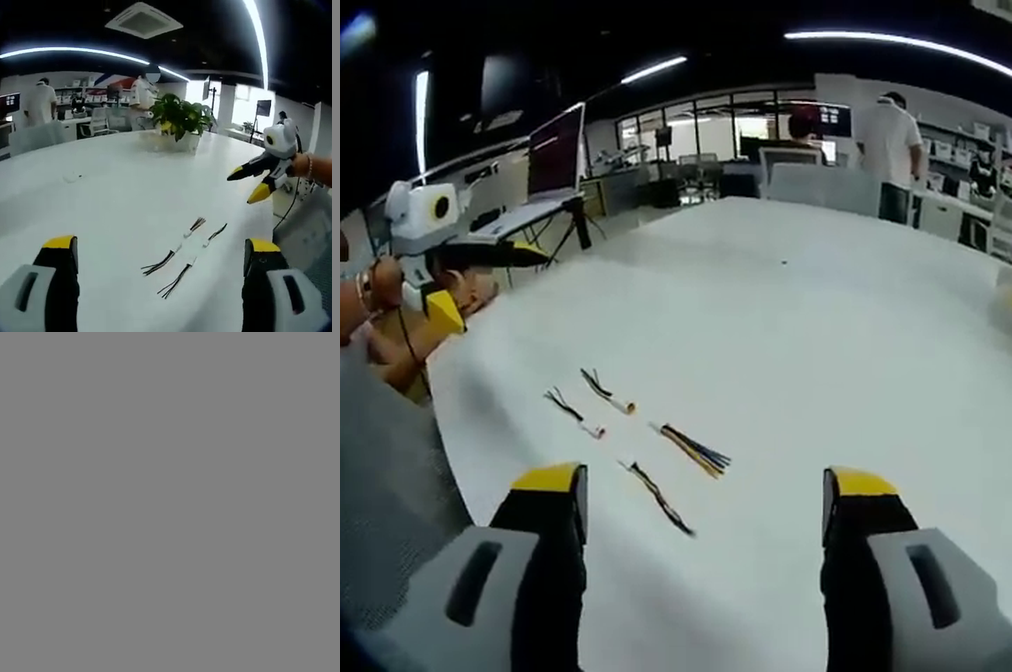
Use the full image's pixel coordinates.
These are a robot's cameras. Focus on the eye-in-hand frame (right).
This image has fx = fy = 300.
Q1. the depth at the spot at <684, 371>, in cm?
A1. 31.4 cm

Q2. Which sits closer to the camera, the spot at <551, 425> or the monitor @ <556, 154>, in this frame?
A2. the spot at <551, 425>

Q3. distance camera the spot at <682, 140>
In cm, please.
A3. 498.9 cm

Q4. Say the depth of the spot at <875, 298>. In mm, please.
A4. 388 mm

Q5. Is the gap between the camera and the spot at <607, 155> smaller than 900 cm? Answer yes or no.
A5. yes

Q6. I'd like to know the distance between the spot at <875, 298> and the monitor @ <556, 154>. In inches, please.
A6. 32.3 in

